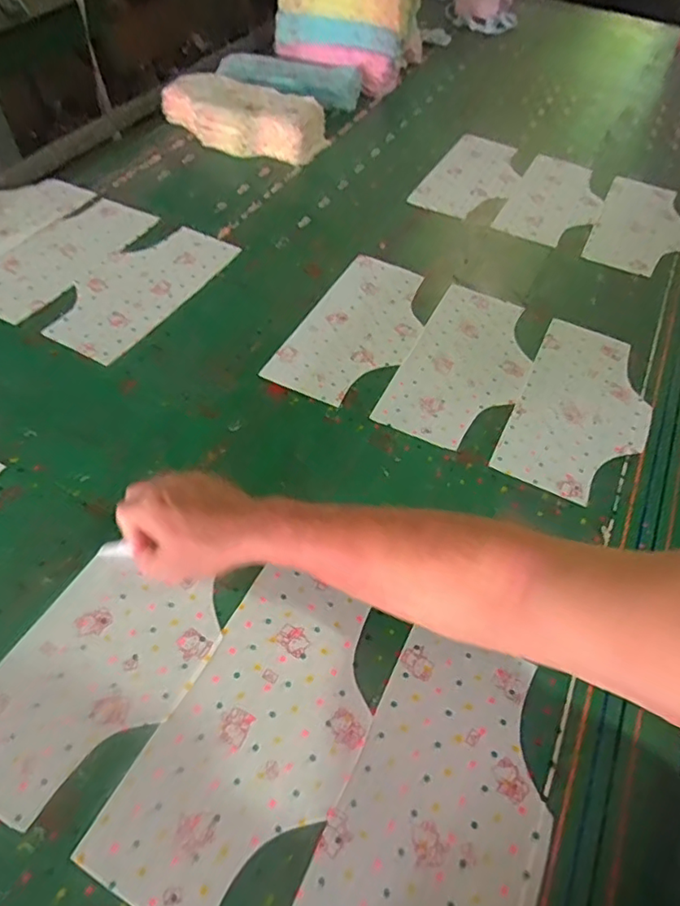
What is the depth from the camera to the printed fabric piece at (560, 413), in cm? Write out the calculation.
Edge pixels: (617, 340), (550, 493)
True span parallel to the image plane ≈ 22.5 cm
Span in pixels = sqrt((617 - 550)^2 + (493 - 340)^2) = 167 px
Focal length ≈ 570 px
Distance from the camera = focal length * true span / span in pixels = 570 * 22.5 / 167 = 76.8 cm
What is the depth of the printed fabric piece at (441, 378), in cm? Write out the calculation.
Edge pixels: (510, 303), (424, 441)
True span parallel to the image plane ≈ 23.2 cm
Span in pixels = sqrt((510 - 424)^2 + (441 - 303)^2) = 163 px
Distance from the camera = focal length * true span / span in pixels = 570 * 23.2 / 163 = 81.1 cm
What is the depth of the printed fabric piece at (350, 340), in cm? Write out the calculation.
Edge pixels: (412, 272), (306, 396)
True span parallel to the image plane ≈ 24.3 cm
Span in pixels = sqrt((412 - 306)^2 + (396 - 272)^2) = 163 px
Distance from the camera = focal length * true span / span in pixels = 570 * 24.3 / 163 = 85.0 cm
